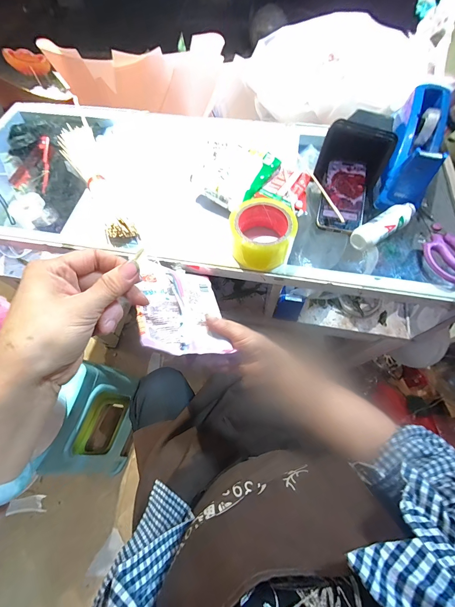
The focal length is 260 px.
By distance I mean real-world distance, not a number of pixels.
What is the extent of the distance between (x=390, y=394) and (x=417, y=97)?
95.7cm

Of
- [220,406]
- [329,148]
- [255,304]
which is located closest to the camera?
[329,148]

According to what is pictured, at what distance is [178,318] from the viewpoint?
1.043ft

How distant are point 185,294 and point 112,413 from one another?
35.57 inches

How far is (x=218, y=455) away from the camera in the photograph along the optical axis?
0.489m

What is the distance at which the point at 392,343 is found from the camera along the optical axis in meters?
0.553

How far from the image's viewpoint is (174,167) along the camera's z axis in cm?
49.7

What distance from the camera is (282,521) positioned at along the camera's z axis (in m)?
0.216

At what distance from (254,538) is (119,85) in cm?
99.7

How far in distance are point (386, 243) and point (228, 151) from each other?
1.108 ft

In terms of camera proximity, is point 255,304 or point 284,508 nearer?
point 284,508

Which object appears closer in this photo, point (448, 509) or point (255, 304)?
point (448, 509)

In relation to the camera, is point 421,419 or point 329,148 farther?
point 421,419

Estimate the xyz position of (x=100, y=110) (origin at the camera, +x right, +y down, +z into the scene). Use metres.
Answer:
(-0.305, -0.461, 0.623)

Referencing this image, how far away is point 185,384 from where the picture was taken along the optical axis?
1.933ft

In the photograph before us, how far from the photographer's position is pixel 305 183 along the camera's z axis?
47.6cm

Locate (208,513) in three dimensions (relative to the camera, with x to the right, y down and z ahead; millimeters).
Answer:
(-19, 219, 271)

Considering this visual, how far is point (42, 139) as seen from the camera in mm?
627

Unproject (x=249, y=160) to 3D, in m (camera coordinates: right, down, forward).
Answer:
(0.039, -0.255, 0.465)

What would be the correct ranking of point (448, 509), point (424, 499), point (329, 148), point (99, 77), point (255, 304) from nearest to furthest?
point (424, 499)
point (448, 509)
point (329, 148)
point (255, 304)
point (99, 77)

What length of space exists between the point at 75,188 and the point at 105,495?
1.025m

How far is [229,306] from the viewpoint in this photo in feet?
1.903

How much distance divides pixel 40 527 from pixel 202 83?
1549 mm
